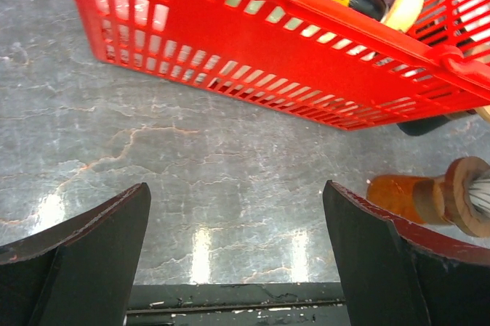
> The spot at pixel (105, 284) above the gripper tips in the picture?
No
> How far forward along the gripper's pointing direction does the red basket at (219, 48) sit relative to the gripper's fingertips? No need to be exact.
7 in
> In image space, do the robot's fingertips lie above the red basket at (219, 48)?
No
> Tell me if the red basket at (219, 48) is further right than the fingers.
No
